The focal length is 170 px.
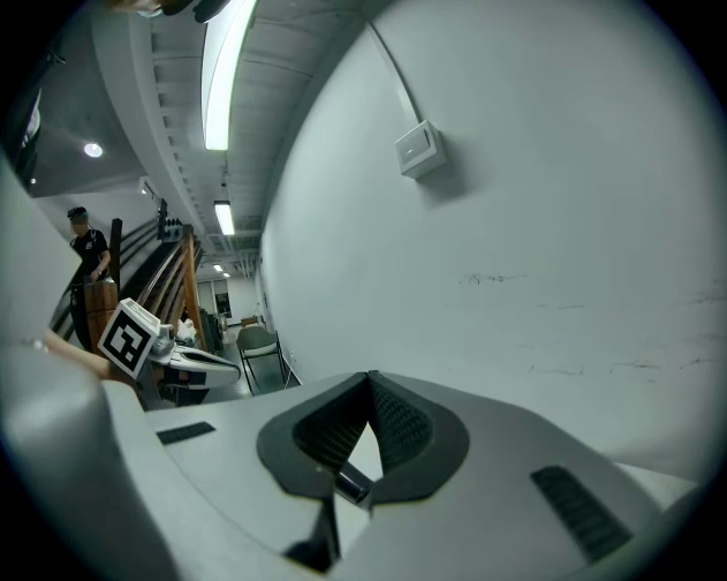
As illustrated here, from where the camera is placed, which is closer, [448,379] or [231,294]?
[448,379]

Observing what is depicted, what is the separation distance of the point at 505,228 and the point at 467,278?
10.5cm

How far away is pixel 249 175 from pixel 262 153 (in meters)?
0.429

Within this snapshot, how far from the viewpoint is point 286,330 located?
186.0cm

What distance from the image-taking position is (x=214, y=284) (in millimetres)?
4288

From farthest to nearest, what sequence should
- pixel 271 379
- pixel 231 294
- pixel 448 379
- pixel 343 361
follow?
pixel 231 294, pixel 271 379, pixel 343 361, pixel 448 379

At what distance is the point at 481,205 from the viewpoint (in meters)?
0.240

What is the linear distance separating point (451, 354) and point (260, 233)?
3.583m

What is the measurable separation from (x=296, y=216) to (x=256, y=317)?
5015 mm

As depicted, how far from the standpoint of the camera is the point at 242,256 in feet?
12.029

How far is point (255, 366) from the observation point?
2.490 meters

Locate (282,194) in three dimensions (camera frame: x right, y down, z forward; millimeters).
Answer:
(-700, -829, 1315)

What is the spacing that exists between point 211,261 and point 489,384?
5190 mm

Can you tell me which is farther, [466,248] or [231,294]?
[231,294]

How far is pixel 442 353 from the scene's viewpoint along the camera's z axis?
0.341 metres

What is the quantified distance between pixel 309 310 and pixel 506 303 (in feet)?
3.232

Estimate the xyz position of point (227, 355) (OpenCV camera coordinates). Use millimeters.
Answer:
(-2838, 1370, 3001)

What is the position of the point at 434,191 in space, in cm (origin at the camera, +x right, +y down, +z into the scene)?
(14.1, -19.5, 30.3)

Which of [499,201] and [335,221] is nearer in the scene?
[499,201]

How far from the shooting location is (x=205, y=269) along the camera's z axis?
386.8cm

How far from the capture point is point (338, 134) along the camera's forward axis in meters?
0.543

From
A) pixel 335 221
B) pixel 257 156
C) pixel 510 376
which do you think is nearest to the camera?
pixel 510 376

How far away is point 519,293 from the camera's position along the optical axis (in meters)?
0.214
